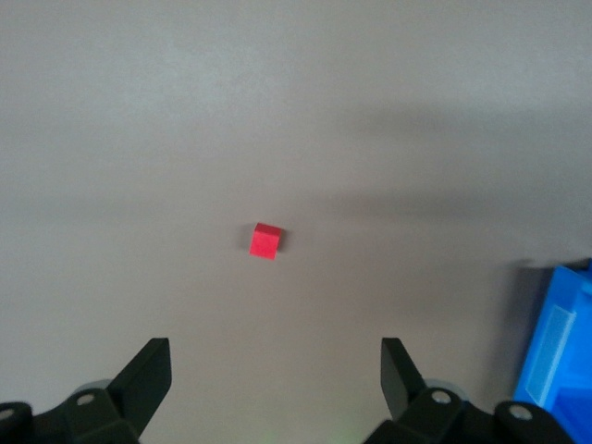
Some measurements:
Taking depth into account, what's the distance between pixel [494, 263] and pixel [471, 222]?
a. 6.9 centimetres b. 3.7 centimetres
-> a
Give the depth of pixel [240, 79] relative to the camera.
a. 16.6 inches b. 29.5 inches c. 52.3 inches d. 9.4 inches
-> a
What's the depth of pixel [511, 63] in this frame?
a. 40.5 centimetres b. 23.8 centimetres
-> a
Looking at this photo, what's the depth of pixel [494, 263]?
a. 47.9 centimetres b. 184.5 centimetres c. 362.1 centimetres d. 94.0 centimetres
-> a
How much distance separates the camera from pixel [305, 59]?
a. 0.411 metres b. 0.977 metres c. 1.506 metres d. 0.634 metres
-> a
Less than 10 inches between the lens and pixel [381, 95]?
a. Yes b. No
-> b
